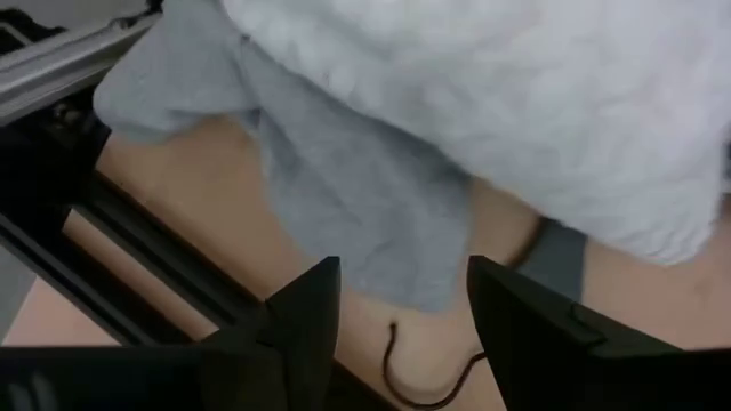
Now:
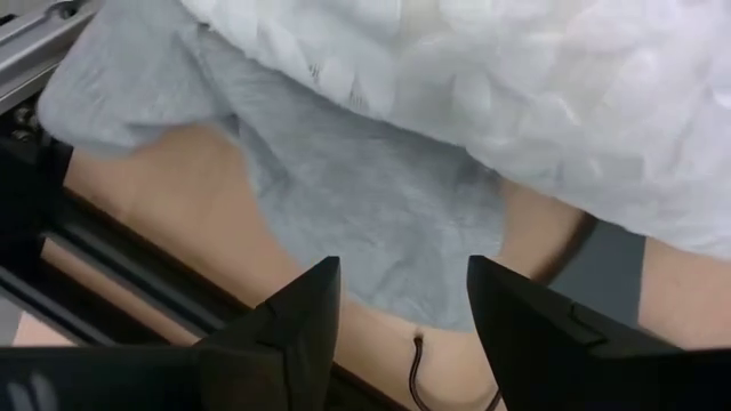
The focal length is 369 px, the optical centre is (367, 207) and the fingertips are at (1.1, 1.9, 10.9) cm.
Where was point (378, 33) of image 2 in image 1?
[376, 51]
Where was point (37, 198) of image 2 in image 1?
[71, 175]
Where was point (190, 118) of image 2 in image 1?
[224, 108]
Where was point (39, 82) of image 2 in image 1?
[89, 80]
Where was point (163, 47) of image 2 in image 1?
[211, 51]
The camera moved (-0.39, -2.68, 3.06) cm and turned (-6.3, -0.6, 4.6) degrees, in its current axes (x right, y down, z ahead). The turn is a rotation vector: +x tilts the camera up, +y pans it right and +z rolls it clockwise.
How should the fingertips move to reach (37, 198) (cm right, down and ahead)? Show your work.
In image 1: (71, 175)
Lens distortion: small
Corrected for the turn = (71, 175) rotated by (6.3, 0.6, -4.6) degrees = (71, 158)
Parallax in y = 158 - 198 = -40 px
Pixels from centre = 158 - 207 = -49 px
Depth = (focal length * move down - pixels from centre * move ahead) / parallax = (369 * (-2.68) - (-49) * 3.06) / (-40) = (-988.92 - (-149.94)) / (-40) = -838.98 / (-40) = 21.0 cm
Right of the camera ≈ -19.1 cm
Down from the camera ≈ -0.5 cm
Offset = (right, down, depth) - fingertips = (-19.1, -0.5, 21.0) - (1.1, 1.9, 10.9) = (-20.2, -2.4, 10.1) cm
Is that point where the fingertips would close? no
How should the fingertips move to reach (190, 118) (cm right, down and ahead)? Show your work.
In image 1: (224, 108)
Lens distortion: small
Corrected for the turn = (224, 108) rotated by (6.3, 0.6, -4.6) degrees = (214, 76)
Parallax in y = 76 - 118 = -42 px
Pixels from centre = 76 - 207 = -131 px
Depth = (focal length * move down - pixels from centre * move ahead) / parallax = (369 * (-2.68) - (-131) * 3.06) / (-42) = (-988.92 - (-400.86)) / (-42) = -588.06 / (-42) = 14.0 cm
Right of the camera = (x - centre x) * depth / focal length = (190 - 367) * 14.0 / 369 = -6.7 cm
Down from the camera = (y - centre y) * depth / focal length = (118 - 207) * 14.0 / 369 = -3.4 cm
Offset = (right, down, depth) - fingertips = (-6.7, -3.4, 14.0) - (1.1, 1.9, 10.9) = (-7.8, -5.3, 3.1) cm
Is that point where the fingertips would close? no
